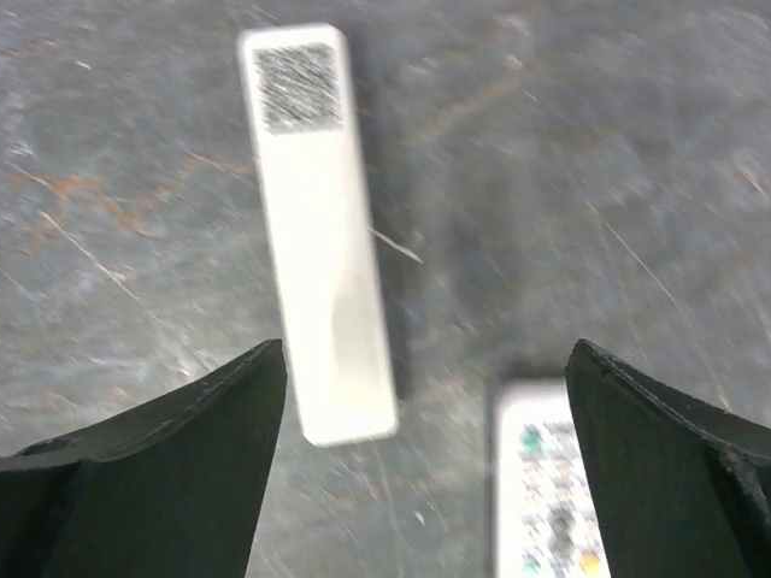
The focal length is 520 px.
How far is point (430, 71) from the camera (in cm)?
20.3
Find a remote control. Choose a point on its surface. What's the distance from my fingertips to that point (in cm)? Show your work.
Where the fingertips would meet: pixel (426, 349), depth ≈ 15.0 cm
Remote control: pixel (294, 59), depth ≈ 17.8 cm
Ahead = object depth − fingertip depth = 17.8 − 15.0 = 2.8 cm
Right of the fingertips ≈ -4.6 cm
Down from the fingertips ≈ -9.6 cm
Total distance = √(ahead² + right² + down²) = √(2.8² + (-4.6)² + (-9.6)²) = 11.0 cm
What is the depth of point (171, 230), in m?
0.201
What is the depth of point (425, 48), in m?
0.202
